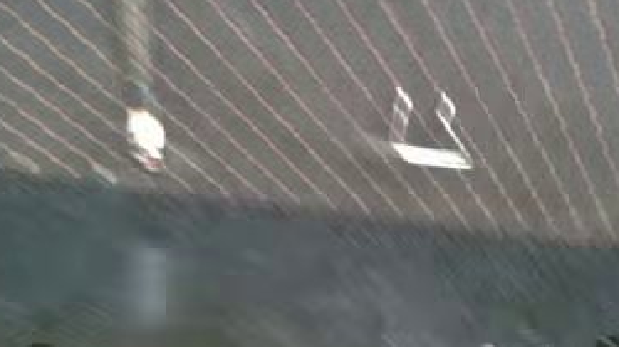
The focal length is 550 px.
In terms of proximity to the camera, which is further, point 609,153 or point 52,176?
point 52,176

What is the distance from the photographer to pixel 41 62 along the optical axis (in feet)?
1.04

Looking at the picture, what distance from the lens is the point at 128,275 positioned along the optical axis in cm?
37.7

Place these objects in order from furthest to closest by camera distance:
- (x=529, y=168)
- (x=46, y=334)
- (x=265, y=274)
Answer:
(x=265, y=274) > (x=529, y=168) > (x=46, y=334)

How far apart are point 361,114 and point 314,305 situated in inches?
5.53

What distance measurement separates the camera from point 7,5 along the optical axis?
0.957 ft

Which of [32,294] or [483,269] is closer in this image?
[32,294]

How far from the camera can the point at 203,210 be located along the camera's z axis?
0.41 m

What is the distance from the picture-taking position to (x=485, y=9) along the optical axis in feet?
0.95

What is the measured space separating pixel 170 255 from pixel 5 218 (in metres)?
0.12

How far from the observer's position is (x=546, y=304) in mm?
414

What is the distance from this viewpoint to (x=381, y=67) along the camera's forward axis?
0.32 meters

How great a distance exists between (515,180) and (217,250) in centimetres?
21.9

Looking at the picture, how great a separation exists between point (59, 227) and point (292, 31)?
226 mm

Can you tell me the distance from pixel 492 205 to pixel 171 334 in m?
0.24

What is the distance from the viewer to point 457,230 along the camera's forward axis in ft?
1.37

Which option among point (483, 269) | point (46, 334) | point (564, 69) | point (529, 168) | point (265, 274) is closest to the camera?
point (564, 69)

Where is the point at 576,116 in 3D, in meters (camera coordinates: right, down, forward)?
(0.167, -0.036, 0.337)

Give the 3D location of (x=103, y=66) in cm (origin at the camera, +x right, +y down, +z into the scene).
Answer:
(-12.0, -6.2, 31.7)

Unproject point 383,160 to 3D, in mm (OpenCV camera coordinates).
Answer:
(50, -9, 365)

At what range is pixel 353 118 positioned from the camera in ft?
1.12

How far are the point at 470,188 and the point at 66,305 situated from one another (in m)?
0.28

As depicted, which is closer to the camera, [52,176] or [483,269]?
[52,176]
